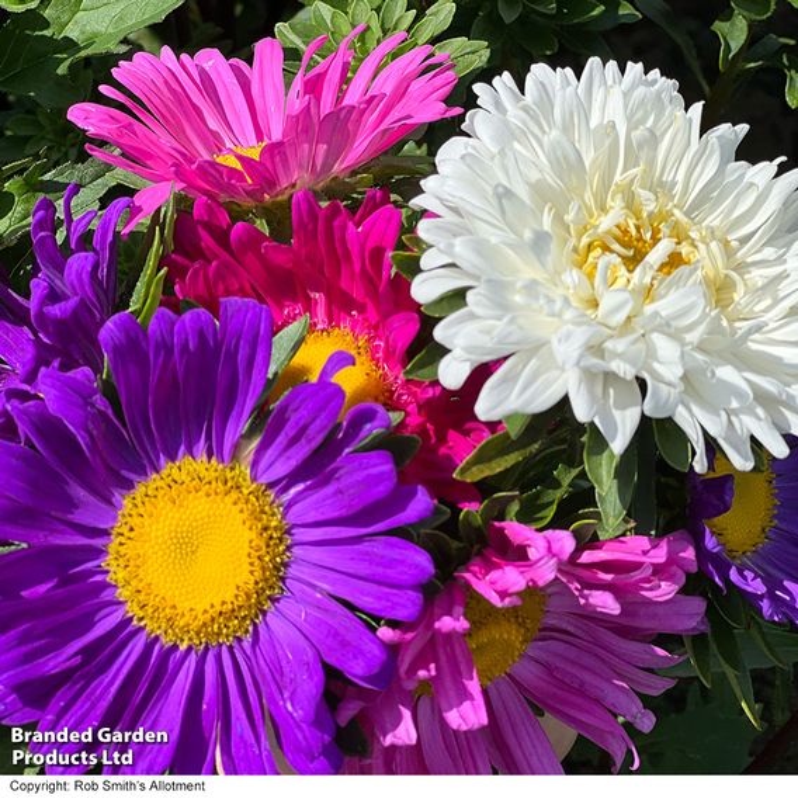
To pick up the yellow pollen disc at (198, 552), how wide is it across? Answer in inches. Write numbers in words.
one inch
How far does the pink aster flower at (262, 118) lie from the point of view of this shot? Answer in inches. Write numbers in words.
thirteen inches
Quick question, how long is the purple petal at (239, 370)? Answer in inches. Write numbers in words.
one inch
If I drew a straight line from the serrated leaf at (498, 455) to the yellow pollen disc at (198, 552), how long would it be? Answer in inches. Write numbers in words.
two inches
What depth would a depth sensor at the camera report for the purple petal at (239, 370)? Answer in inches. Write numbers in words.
eleven inches
